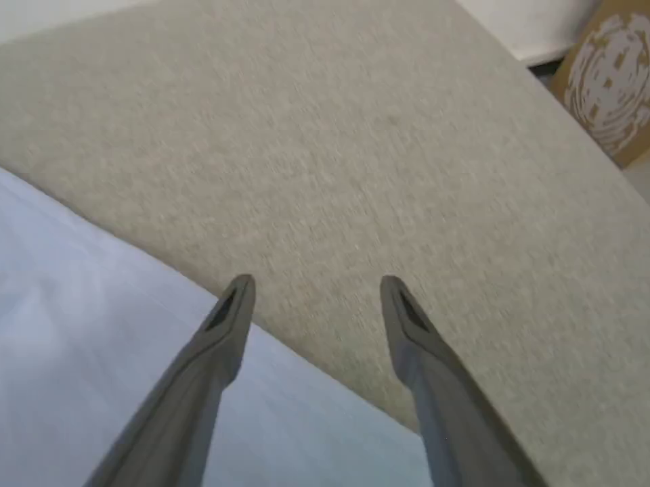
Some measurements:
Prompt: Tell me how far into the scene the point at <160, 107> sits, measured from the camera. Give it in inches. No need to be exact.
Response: 8 in

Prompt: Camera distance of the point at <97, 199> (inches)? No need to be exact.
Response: 7 in

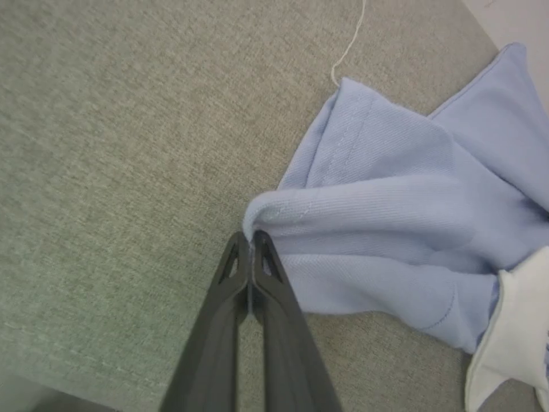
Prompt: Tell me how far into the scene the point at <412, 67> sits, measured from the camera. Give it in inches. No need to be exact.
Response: 7 in

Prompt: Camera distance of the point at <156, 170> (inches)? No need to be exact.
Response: 4 in

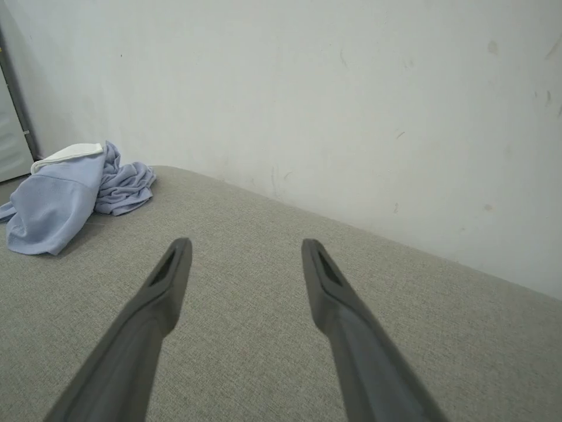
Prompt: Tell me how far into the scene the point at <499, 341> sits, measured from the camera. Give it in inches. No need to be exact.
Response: 11 in

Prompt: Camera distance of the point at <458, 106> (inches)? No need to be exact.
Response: 17 in

